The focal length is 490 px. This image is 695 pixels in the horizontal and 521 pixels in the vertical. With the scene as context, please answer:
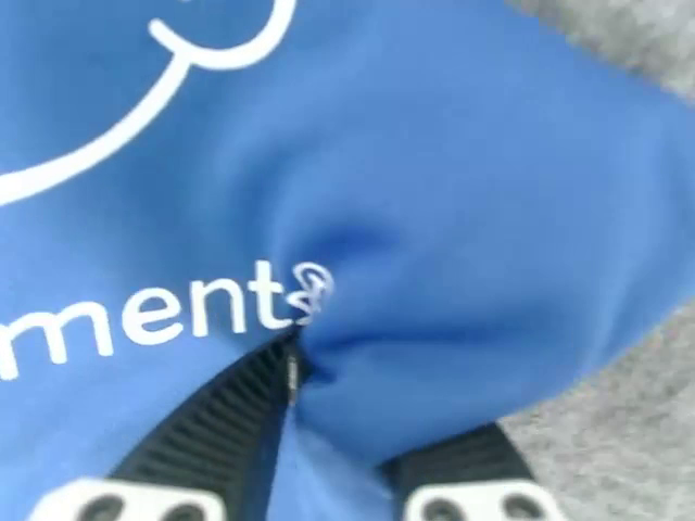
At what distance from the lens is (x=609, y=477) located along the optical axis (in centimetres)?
13.4

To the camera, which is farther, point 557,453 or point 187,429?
point 557,453

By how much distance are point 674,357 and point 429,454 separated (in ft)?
0.223

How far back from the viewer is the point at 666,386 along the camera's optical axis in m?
0.119

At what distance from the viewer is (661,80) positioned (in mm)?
88

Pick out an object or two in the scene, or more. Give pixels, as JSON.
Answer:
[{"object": "crumpled blue shirt", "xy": [434, 163]}]

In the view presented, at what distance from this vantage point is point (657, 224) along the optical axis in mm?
95

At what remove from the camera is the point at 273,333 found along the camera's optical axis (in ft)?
0.386

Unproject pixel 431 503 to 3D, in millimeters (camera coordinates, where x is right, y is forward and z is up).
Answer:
(11, 76, -38)

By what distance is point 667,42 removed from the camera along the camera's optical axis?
0.086 meters

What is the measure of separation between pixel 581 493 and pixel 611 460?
0.014m

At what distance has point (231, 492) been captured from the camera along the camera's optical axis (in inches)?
3.14

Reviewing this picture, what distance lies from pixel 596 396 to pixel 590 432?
0.039ft

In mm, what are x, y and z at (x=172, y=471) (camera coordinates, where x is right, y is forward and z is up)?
(-31, 81, -35)

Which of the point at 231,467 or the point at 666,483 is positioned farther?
the point at 666,483

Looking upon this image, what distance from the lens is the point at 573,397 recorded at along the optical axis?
12.2cm

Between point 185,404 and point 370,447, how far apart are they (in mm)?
38

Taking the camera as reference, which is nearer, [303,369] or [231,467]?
[231,467]
